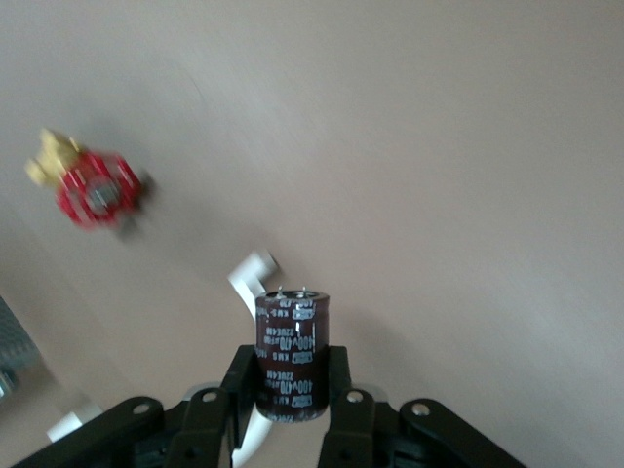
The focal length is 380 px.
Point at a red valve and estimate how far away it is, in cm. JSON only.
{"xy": [94, 191], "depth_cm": 23.2}
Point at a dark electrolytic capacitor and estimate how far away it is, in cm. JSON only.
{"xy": [292, 354], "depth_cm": 14.0}
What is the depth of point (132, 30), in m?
0.268
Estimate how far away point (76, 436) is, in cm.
9.7
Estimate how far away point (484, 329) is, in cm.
24.4
